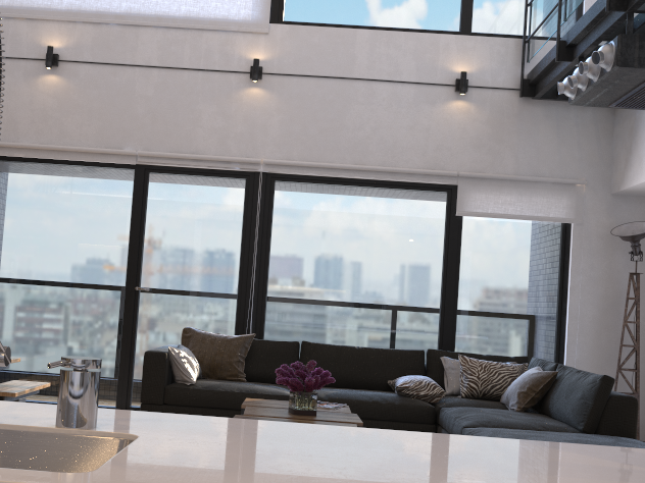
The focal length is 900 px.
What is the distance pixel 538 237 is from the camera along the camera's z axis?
757 centimetres

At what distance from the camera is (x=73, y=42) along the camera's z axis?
7.55 meters

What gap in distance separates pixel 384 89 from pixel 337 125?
1.63 feet

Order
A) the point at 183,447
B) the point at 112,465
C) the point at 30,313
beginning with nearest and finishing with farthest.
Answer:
the point at 112,465 → the point at 183,447 → the point at 30,313

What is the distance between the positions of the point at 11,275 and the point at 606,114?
5113 mm

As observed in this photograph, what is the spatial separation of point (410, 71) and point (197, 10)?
1.86 metres

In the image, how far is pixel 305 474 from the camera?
1.39 metres

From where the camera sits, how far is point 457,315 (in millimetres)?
7518

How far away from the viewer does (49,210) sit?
24.7 ft

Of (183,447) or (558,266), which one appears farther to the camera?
(558,266)

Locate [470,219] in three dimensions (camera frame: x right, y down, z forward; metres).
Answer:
(1.23, -0.18, 7.58)

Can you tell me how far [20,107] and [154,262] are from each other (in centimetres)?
172

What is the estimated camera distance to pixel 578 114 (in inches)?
298

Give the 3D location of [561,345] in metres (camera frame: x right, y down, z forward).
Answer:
(1.95, 0.86, 7.48)

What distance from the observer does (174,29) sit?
24.8 ft

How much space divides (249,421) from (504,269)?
19.2 feet

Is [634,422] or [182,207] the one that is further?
[182,207]

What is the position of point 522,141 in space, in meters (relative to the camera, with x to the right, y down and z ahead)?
(1.64, -0.83, 7.55)

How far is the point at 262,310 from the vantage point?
24.5 feet

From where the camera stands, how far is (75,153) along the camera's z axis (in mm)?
7475

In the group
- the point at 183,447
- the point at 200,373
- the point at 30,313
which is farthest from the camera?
the point at 30,313

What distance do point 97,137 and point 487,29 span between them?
3386 millimetres

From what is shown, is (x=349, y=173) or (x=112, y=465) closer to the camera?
(x=112, y=465)
